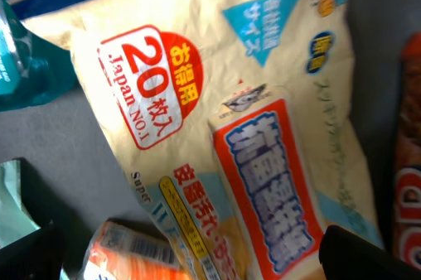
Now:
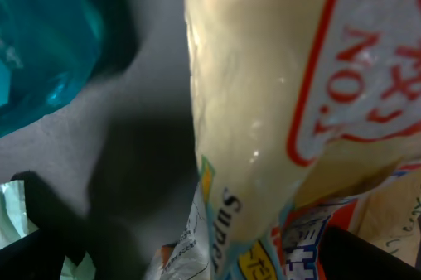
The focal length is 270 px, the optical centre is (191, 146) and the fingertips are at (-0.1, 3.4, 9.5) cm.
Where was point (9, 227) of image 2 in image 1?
[4, 190]
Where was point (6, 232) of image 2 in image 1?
[1, 193]
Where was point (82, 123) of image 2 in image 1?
[53, 120]
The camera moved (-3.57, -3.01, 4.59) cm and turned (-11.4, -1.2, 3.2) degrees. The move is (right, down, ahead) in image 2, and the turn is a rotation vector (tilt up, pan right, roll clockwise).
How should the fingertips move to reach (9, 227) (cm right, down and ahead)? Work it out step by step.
In image 1: (4, 190)
Lens distortion: small
Without the rotation = (4, 190) rotated by (11.4, 1.2, -3.2) degrees = (16, 146)
Parallax in y = 146 - 227 = -81 px
Pixels from centre = 146 - 146 = 0 px
Depth = (focal length * move down - pixels from centre * move ahead) / parallax = (270 * (-3.01) - 0 * 4.59) / (-81) = (-812.7 - 0) / (-81) = -812.7 / (-81) = 10.0 cm
Right of the camera = (x - centre x) * depth / focal length = (9 - 191) * 10.0 / 270 = -6.7 cm
Down from the camera = (y - centre y) * depth / focal length = (227 - 146) * 10.0 / 270 = 3.0 cm
From the fingertips = (right, down, depth) - fingertips = (-6.7, 3.0, 10.0) - (-0.1, 3.4, 9.5) = (-6.6, -0.4, 0.5) cm
If I closed now, would that point be between the fingertips? no
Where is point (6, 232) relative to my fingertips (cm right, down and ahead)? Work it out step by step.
In image 1: (1, 193)
Lens distortion: small
Without the rotation = (1, 193) rotated by (11.4, 1.2, -3.2) degrees = (14, 149)
Parallax in y = 149 - 232 = -83 px
Pixels from centre = 149 - 146 = 3 px
Depth = (focal length * move down - pixels from centre * move ahead) / parallax = (270 * (-3.01) - 3 * 4.59) / (-83) = (-812.7 - 13.77) / (-83) = -826.47 / (-83) = 10.0 cm
Right of the camera = (x - centre x) * depth / focal length = (6 - 191) * 10.0 / 270 = -6.9 cm
Down from the camera = (y - centre y) * depth / focal length = (232 - 146) * 10.0 / 270 = 3.2 cm
From the fingertips = (right, down, depth) - fingertips = (-6.9, 3.2, 10.0) - (-0.1, 3.4, 9.5) = (-6.8, -0.2, 0.5) cm
If I closed now, would that point be between the fingertips? no
